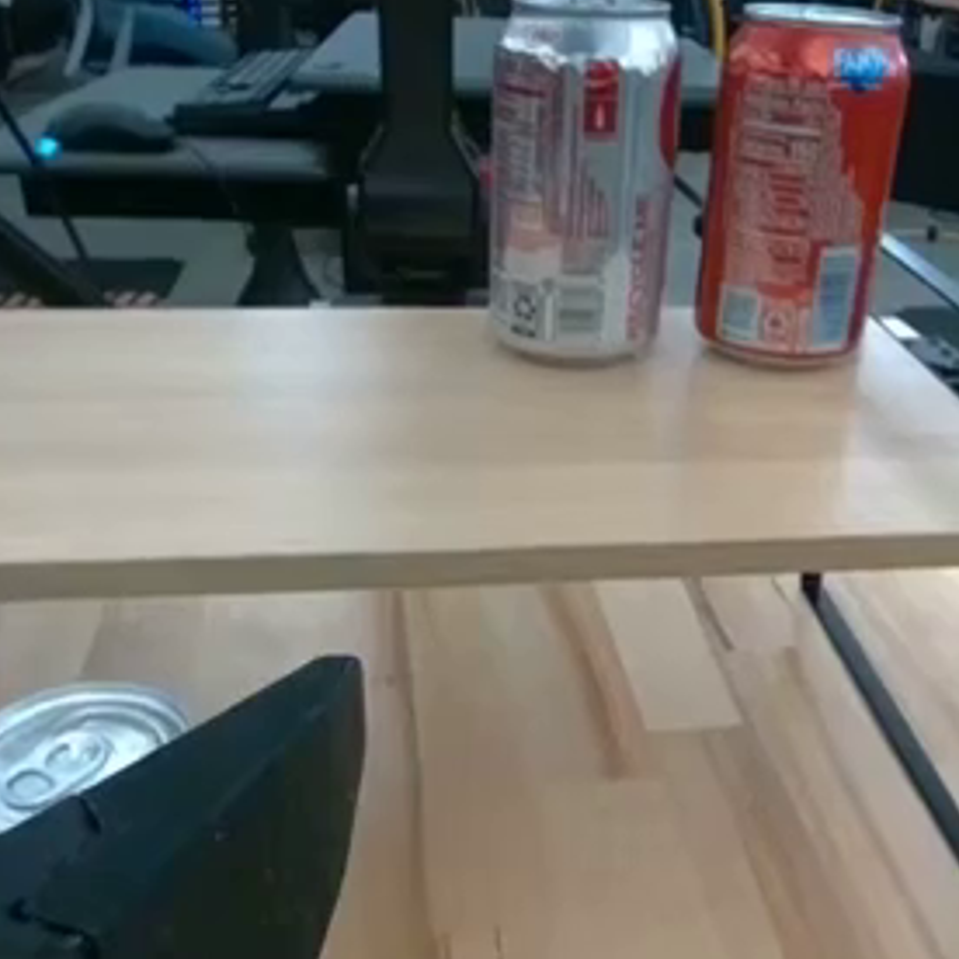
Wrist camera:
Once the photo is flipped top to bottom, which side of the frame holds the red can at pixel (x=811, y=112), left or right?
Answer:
right
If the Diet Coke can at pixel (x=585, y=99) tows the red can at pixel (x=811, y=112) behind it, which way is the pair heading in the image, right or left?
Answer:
left
